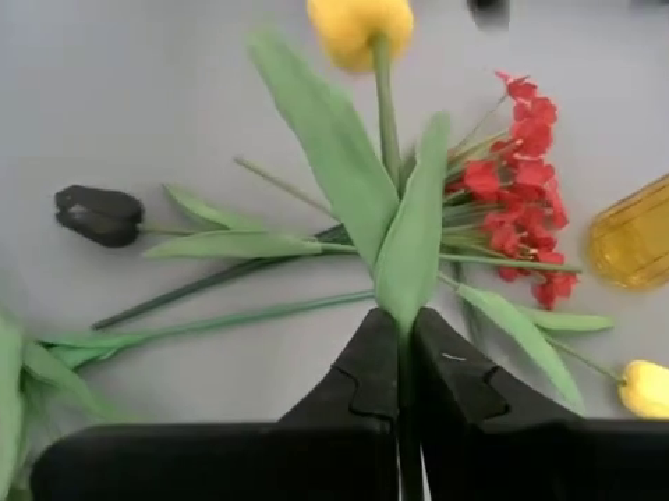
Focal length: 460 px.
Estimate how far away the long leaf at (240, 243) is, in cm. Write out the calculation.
Real size ~ 9.5 cm
Endpoints: (163, 243), (318, 243)
Size in pixels = 318 - 163 = 155 px
Distance = focal length * real size / size in pixels = 460 * 9.5 / 155 = 28.2 cm
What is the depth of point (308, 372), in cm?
27.5
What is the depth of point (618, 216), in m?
0.315
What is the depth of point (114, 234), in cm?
26.7
